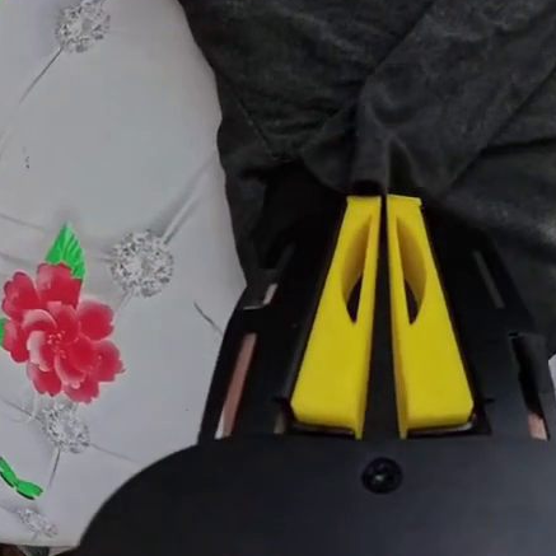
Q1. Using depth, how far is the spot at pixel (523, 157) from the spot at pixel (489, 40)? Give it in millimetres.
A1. 86 mm

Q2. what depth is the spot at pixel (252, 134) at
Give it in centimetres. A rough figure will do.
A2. 17 cm

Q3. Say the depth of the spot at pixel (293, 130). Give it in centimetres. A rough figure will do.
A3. 17 cm

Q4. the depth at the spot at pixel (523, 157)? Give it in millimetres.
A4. 195 mm

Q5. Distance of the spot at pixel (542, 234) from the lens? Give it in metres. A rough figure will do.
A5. 0.20 m

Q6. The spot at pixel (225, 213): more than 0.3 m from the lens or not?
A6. no

